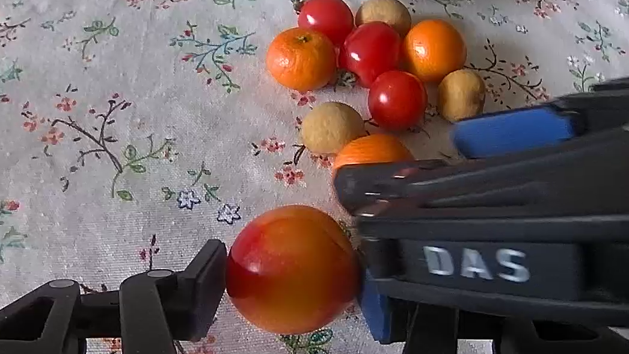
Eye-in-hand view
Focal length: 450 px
Rotate this image 180 degrees: would the large tomato at <291, 262> then appear higher than the small brown kiwi-like fruit at <331, 124>? yes
If this image loads line by line from the bottom up, which of the large tomato at <291, 262> or the small brown kiwi-like fruit at <331, 124> appears on screen first? the large tomato
